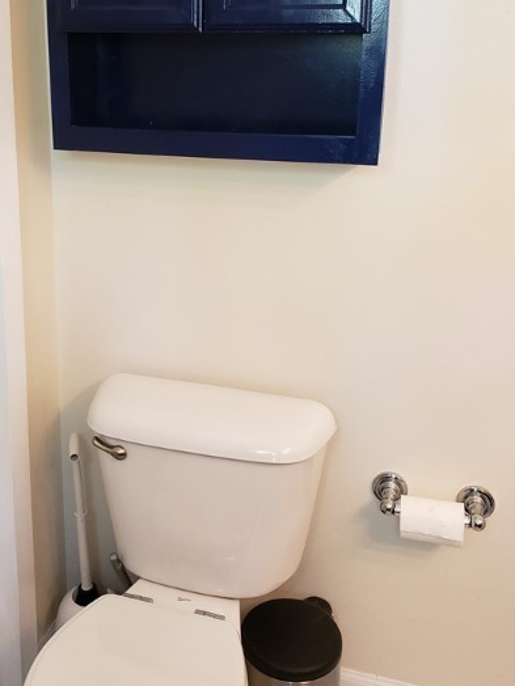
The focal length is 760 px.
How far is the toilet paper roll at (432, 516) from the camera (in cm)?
137.8
